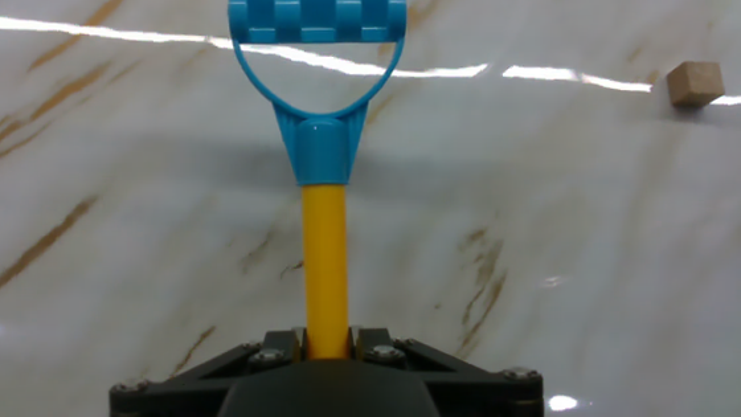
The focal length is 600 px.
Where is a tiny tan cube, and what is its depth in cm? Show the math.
Position in the image: (696, 86)
Edge pixels: (696, 62), (696, 107)
Size in the image = 107 - 62 = 45 px
Actual size ≈ 2.5 cm
Depth = focal length × actual size / size in the image = 600 × 2.5 / 45 = 33.3 cm
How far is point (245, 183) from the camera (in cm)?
31.7
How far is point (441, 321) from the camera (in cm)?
30.2
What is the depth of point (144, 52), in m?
0.34
